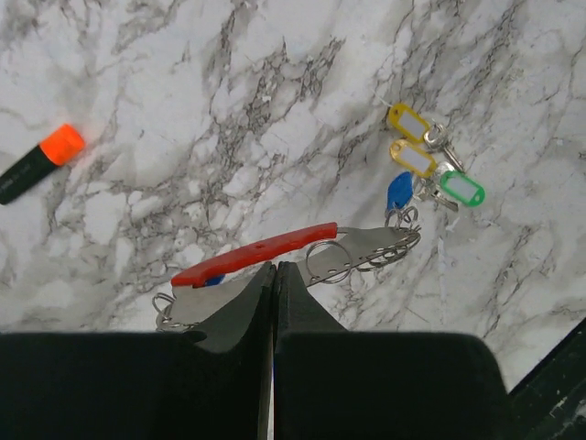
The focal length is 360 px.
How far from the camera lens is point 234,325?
81mm

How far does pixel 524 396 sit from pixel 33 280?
541mm

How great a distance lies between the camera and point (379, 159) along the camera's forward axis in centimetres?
35.2

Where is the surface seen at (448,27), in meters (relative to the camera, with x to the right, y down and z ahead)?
(0.143, -0.185, 0.334)

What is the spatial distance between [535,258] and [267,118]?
0.306 metres

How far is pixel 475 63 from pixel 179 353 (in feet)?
1.285

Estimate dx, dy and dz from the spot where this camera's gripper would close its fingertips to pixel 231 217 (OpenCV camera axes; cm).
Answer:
(-5.8, -2.6, 21.3)

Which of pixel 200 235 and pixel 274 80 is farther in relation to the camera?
pixel 200 235

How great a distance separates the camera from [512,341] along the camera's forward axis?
1.243 feet

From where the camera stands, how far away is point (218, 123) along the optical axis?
0.349 metres

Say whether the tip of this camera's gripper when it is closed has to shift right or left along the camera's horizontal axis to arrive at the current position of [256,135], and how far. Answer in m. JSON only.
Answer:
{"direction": "left", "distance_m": 0.031}

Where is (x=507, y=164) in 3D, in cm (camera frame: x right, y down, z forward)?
(20.9, -6.0, 35.2)

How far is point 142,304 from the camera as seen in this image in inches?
14.80

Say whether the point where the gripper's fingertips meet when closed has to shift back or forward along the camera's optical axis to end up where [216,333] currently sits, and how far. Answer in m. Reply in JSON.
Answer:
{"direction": "back", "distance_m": 0.073}

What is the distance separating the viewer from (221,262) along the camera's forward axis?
0.577ft

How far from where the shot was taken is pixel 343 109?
0.346m

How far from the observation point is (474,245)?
1.195 feet

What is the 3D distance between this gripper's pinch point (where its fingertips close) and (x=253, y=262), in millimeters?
27

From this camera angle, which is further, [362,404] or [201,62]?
[201,62]

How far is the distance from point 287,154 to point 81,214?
0.219 metres

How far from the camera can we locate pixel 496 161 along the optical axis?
352mm

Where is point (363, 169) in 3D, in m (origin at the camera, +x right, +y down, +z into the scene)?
(0.066, -0.055, 0.354)

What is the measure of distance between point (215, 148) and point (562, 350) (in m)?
0.421

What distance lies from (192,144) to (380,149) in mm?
184

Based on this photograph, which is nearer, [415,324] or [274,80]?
[274,80]
